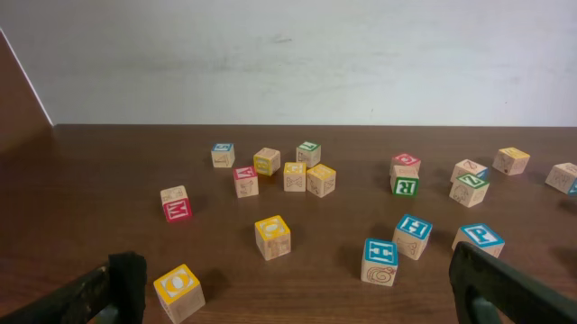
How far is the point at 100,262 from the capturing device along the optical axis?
1.036 feet

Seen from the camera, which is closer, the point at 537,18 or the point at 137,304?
the point at 137,304

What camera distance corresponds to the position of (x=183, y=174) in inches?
18.45

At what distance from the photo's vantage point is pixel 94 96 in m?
0.626

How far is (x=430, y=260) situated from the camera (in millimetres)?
311

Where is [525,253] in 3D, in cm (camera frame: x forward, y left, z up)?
(31.6, -25.8, -9.9)

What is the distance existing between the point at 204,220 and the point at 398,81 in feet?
1.472

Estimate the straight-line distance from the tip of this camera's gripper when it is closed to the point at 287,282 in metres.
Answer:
0.214

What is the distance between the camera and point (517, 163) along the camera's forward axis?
0.439 m

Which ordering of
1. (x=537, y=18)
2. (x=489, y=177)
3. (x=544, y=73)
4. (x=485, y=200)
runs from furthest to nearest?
(x=544, y=73) > (x=537, y=18) > (x=489, y=177) > (x=485, y=200)

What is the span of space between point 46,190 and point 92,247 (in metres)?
0.180

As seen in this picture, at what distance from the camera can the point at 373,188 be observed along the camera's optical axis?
425 millimetres

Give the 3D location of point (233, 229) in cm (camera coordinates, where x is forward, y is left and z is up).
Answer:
(35.7, 6.8, -8.2)

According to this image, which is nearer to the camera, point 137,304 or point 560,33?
point 137,304

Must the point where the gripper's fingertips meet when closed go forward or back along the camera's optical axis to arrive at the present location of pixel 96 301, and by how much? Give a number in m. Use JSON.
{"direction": "back", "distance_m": 0.024}

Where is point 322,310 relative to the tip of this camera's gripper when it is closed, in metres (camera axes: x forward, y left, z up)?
(0.169, -0.031, -0.100)

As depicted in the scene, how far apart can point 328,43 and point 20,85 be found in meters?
0.632

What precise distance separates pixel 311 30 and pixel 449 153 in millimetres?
333

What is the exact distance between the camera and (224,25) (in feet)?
1.775

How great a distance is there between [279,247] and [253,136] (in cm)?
31.5

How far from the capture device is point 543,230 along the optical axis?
345 millimetres

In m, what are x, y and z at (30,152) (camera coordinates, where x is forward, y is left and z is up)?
(0.545, 0.486, 0.019)

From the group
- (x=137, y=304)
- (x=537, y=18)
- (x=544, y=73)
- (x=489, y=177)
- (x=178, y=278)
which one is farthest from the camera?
(x=544, y=73)

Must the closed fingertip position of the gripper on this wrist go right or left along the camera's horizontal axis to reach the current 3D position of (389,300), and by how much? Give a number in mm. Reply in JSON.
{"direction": "right", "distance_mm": 95}

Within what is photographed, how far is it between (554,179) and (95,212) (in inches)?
25.34

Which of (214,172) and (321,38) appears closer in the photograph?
(214,172)

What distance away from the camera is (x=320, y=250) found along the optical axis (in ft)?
1.069
